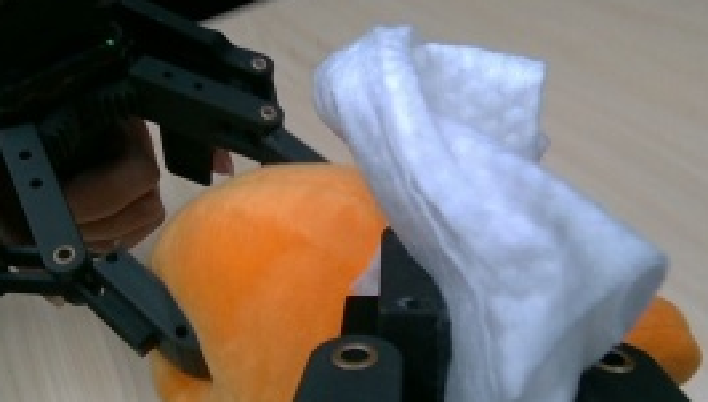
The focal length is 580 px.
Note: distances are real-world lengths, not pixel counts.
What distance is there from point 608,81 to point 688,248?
155 mm

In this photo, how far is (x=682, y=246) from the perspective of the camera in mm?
271

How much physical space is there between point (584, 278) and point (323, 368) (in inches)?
1.27

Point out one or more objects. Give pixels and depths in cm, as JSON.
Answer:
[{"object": "folded white wipe", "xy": [493, 262], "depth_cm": 6.8}, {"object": "toy", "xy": [264, 262], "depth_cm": 10.8}]

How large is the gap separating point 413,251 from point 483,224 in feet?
0.049

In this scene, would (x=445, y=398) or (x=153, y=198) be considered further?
(x=153, y=198)

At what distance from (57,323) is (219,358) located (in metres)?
0.226

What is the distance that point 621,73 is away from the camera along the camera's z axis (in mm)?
388

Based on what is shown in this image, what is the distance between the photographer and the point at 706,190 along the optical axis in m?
0.295

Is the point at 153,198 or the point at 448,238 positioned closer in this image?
the point at 448,238

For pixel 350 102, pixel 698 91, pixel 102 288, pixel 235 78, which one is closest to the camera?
pixel 350 102

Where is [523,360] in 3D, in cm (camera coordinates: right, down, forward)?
(1.9, 1.8, 6.3)

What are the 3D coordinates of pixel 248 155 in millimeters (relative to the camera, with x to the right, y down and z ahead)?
(-34, -15, 192)

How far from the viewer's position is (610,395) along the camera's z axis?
0.062 metres

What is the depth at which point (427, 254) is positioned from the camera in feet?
0.257

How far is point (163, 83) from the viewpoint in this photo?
0.186 meters

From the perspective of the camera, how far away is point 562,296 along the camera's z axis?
65mm

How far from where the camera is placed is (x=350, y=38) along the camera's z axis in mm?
484
